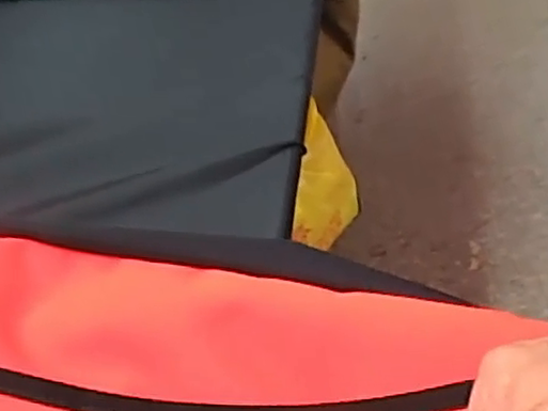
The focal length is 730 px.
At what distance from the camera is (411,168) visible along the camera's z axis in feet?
4.79

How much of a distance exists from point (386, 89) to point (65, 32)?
3.669 feet

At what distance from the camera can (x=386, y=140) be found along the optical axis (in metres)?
1.50

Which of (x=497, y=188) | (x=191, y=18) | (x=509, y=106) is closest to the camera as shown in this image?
(x=191, y=18)

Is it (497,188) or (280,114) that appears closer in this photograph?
(280,114)

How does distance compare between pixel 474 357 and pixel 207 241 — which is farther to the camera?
pixel 207 241

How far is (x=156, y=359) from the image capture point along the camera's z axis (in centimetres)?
28.4

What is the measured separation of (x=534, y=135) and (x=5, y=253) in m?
1.36

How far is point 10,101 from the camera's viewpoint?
640mm

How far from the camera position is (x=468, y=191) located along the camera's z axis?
55.88 inches

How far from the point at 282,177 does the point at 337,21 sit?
0.65 metres

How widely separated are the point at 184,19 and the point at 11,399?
15.00 inches

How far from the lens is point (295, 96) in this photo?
2.156 feet

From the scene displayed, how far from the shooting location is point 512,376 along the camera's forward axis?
21.1 cm

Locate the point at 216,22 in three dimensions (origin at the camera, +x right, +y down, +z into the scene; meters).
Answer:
(-0.046, -0.145, 0.577)

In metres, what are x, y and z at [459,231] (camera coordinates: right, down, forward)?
(0.339, 0.047, 1.358)

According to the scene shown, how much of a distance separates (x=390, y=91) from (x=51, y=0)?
1149 mm

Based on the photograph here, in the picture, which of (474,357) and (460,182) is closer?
(474,357)

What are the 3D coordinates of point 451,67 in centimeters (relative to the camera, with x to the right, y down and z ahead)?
(40.6, -31.6, 169.0)

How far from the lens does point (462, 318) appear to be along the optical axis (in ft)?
1.01

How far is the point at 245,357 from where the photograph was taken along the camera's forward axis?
284mm

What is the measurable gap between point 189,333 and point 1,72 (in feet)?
1.37

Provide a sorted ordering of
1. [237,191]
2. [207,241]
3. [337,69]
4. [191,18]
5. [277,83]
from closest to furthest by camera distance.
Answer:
[207,241]
[237,191]
[191,18]
[277,83]
[337,69]
